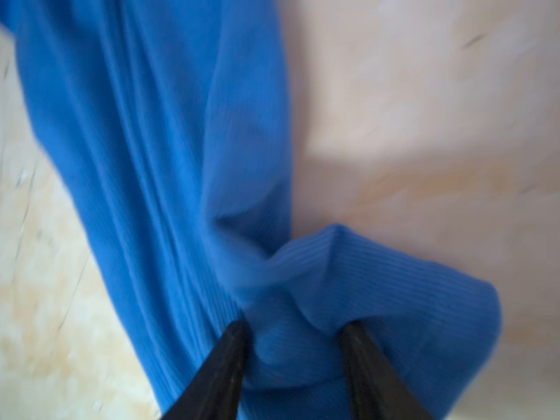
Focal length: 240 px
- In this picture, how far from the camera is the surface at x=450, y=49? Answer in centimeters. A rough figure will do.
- 7 cm
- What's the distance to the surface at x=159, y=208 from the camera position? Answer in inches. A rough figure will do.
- 4 in
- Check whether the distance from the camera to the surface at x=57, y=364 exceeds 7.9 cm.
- Yes
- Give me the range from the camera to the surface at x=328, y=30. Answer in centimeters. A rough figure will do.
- 8 cm
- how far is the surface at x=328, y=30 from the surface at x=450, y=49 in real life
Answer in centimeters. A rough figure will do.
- 4 cm
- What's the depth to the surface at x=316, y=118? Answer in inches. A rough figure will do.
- 3 in
